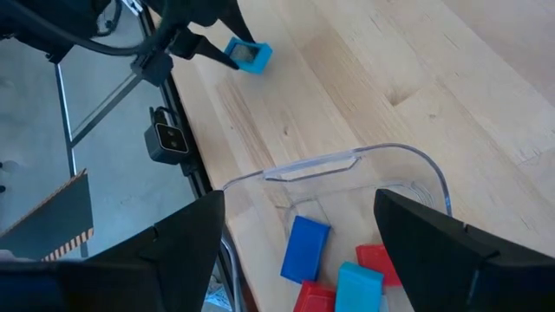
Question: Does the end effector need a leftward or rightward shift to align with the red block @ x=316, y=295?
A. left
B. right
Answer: B.

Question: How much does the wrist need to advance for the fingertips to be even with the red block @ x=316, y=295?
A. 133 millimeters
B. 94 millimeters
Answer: B.

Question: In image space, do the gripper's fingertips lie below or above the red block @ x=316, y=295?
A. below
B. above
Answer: B.

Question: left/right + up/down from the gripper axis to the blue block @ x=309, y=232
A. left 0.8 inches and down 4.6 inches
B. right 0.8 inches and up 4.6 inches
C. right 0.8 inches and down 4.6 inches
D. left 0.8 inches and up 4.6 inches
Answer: C.

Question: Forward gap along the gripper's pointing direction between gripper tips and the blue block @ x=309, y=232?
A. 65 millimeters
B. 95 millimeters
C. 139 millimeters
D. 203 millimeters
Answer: C.

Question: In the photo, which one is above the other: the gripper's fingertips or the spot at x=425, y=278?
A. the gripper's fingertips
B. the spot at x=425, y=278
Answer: A.

